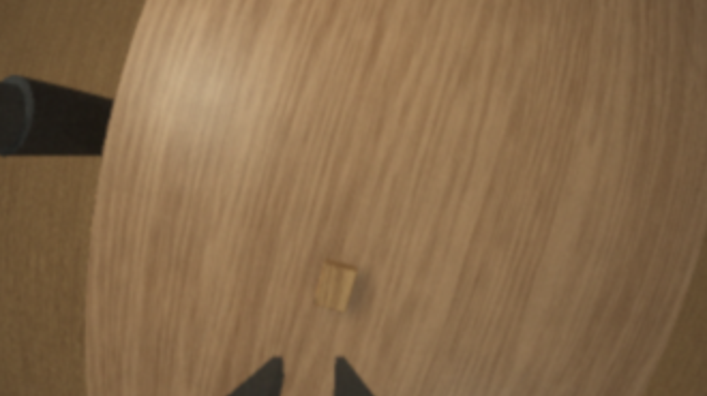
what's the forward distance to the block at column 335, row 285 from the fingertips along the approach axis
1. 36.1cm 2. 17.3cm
2.
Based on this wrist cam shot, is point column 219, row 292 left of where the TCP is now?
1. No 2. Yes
2.
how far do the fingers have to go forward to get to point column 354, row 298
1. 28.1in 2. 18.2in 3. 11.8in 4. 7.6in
4.
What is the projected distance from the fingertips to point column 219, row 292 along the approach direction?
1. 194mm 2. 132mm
1.
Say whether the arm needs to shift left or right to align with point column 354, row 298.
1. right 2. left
1.
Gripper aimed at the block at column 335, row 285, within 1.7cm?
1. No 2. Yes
1.
